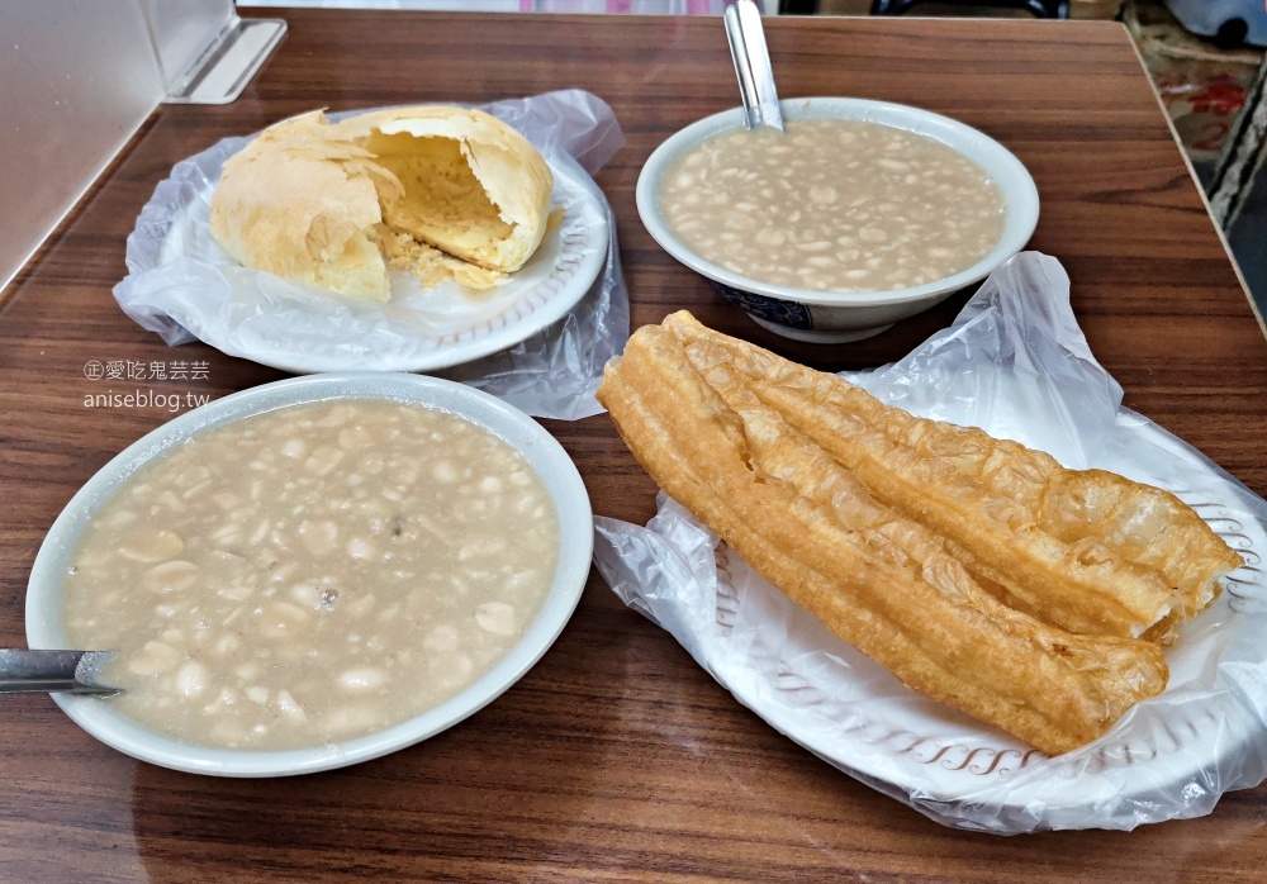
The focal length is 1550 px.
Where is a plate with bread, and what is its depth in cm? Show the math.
Location: (370, 242)
Endpoints: (131, 261), (610, 223)
Size in pixels = √((610 − 131)² + (261 − 223)²) = 481 px
Physical size ≈ 18.5 cm
Distance = focal length × physical size / size in pixels = 1550 × 18.5 / 481 = 59.6 cm
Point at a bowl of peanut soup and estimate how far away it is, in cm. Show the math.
Location: (312, 574)
Endpoints: (31, 646), (585, 502)
Size in pixels = √((585 − 31)² + (646 − 502)²) = 572 px
Physical size ≈ 16.6 cm
Distance = focal length × physical size / size in pixels = 1550 × 16.6 / 572 = 45.0 cm
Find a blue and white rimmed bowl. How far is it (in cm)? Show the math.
Location: (846, 307)
Endpoints: (660, 242), (1037, 208)
Size in pixels = √((1037 − 660)² + (242 − 208)²) = 379 px
Physical size ≈ 13.8 cm
Distance = focal length × physical size / size in pixels = 1550 × 13.8 / 379 = 56.4 cm
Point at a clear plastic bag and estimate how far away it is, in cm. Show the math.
Location: (414, 318)
Endpoints: (114, 291), (623, 280)
Size in pixels = √((623 − 114)² + (291 − 280)²) = 509 px
Physical size ≈ 19.1 cm
Distance = focal length × physical size / size in pixels = 1550 × 19.1 / 509 = 58.2 cm
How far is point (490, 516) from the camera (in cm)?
46.6
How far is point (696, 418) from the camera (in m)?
0.469
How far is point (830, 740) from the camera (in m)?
0.413
